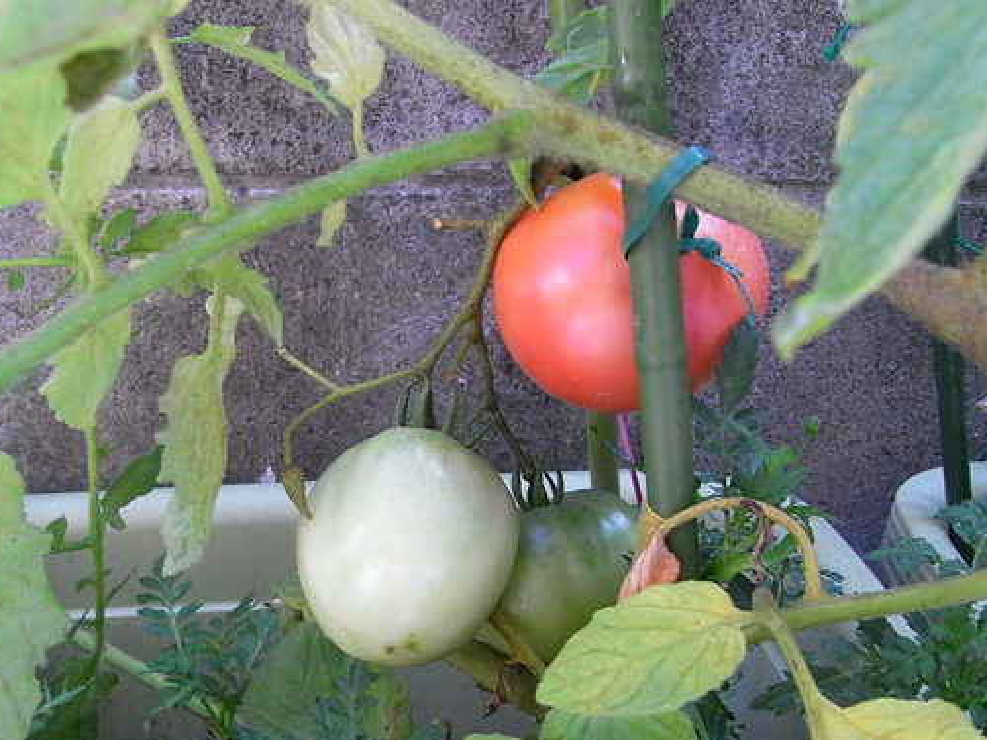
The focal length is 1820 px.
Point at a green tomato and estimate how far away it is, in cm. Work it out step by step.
Position in the image: (407, 546)
Opposite edges: (365, 658), (446, 436)
Apparent size = sqrt((446 - 365)**2 + (658 - 436)**2) = 236 px
Physical size ~ 6.8 cm
Depth = focal length * physical size / apparent size = 1820 * 6.8 / 236 = 52.4 cm
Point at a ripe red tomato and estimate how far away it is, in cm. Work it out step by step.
Position in the image: (597, 295)
Opposite edges: (495, 297), (766, 295)
Apparent size = sqrt((766 - 495)**2 + (297 - 295)**2) = 271 px
Physical size ~ 7.9 cm
Depth = focal length * physical size / apparent size = 1820 * 7.9 / 271 = 53.1 cm
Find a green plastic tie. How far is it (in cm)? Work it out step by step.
Position in the image: (664, 191)
Opposite edges: (624, 258), (699, 148)
Apparent size = sqrt((699 - 624)**2 + (258 - 148)**2) = 133 px
Physical size ~ 3.3 cm
Depth = focal length * physical size / apparent size = 1820 * 3.3 / 133 = 45.2 cm
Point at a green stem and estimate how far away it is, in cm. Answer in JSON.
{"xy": [962, 583], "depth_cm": 45.4}
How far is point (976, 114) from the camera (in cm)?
29.6
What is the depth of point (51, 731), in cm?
57.4
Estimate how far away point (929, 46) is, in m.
0.308
